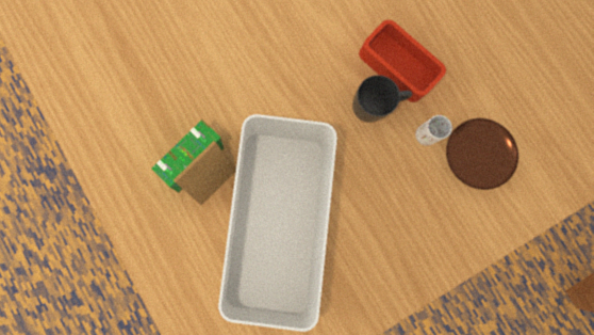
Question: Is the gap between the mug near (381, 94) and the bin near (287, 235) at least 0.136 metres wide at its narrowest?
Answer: No

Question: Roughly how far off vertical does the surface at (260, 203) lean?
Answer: 90 degrees

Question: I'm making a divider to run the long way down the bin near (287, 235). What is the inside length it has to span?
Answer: 0.338 metres

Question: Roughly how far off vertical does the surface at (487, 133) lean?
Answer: 89 degrees

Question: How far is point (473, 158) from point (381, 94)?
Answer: 0.222 metres

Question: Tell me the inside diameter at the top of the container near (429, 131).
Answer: 0.043 metres

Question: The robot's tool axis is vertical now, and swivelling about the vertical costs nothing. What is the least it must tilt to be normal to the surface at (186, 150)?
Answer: 0 degrees

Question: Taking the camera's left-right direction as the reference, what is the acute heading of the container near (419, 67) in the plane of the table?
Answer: 43 degrees

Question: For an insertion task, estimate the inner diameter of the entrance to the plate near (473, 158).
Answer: 0.142 metres

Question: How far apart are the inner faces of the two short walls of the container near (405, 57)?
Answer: 0.143 metres

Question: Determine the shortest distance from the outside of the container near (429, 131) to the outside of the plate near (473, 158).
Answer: 0.018 metres

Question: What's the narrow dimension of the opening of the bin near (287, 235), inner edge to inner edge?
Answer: 0.155 metres

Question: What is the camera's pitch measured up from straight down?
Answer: 9 degrees

